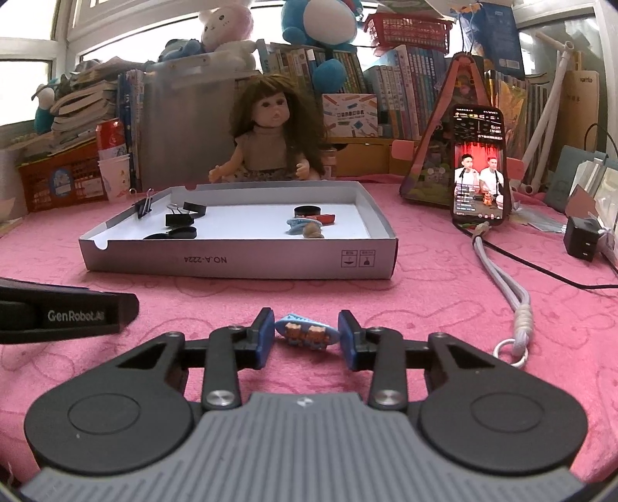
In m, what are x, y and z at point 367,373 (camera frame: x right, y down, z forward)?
(0.032, 0.068, 0.141)

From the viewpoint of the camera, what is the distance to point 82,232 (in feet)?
1.161

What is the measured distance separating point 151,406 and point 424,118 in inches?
27.79

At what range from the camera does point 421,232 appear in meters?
0.326

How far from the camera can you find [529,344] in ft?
0.460

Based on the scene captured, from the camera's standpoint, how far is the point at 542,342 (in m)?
0.139

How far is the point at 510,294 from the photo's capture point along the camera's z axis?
7.35 inches

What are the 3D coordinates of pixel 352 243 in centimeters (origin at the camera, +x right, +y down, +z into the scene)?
(3.5, -0.2, 21.5)

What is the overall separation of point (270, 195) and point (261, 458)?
1.345ft

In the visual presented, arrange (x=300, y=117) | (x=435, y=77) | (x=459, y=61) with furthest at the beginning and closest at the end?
(x=435, y=77)
(x=300, y=117)
(x=459, y=61)

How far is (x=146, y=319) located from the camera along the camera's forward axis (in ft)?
0.589

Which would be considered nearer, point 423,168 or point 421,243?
point 421,243

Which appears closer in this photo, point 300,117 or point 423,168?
point 423,168

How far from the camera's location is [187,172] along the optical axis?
1.913 ft

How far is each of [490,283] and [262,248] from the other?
19.6 cm

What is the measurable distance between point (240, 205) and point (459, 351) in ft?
1.287

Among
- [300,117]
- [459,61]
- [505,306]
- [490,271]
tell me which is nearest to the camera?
[505,306]

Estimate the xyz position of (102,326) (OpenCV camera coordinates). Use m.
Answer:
(-0.094, 0.037, 0.106)

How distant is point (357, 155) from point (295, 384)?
53.1 cm

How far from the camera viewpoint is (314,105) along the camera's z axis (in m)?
0.507

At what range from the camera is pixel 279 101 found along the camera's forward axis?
471mm

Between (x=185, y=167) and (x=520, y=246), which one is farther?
(x=185, y=167)

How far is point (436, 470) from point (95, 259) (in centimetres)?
30.5
